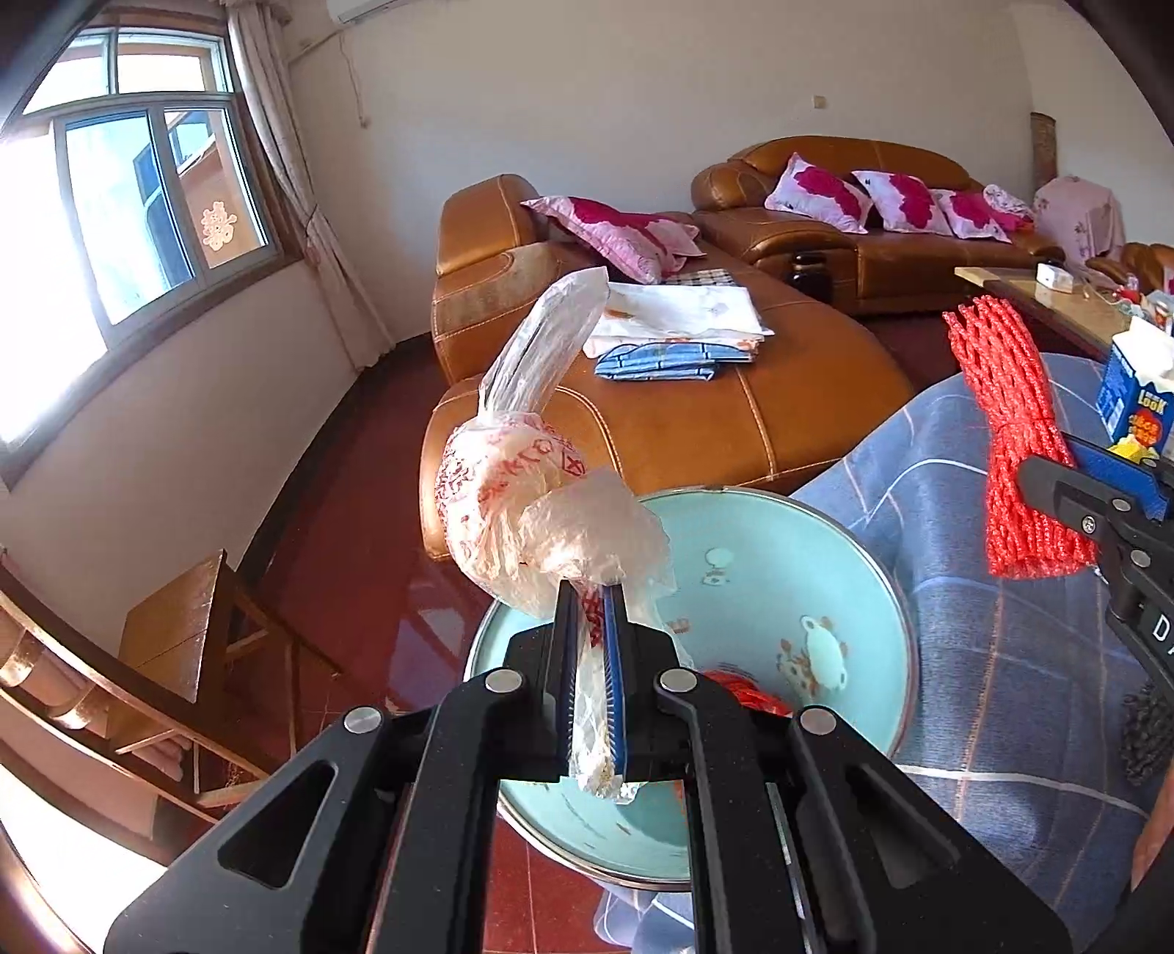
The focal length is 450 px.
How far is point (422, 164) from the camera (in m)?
1.845
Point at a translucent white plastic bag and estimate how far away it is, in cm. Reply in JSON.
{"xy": [527, 518], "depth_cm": 11.6}
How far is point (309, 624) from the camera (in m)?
1.076
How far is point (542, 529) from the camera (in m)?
0.115
